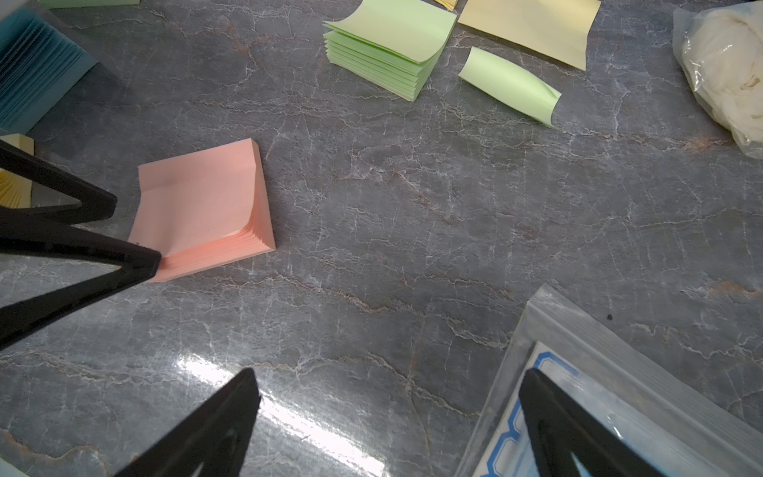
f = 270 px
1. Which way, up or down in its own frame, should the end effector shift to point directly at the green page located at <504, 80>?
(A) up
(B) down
A
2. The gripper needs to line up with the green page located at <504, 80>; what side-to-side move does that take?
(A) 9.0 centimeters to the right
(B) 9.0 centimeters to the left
A
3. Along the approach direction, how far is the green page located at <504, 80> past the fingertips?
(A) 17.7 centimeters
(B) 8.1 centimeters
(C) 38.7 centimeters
A
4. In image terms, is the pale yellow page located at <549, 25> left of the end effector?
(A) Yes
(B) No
B
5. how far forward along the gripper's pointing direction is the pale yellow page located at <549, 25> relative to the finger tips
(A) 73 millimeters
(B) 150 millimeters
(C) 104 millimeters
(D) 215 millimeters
D
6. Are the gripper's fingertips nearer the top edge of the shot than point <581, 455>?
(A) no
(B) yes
B
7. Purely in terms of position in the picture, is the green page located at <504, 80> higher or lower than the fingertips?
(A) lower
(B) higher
B
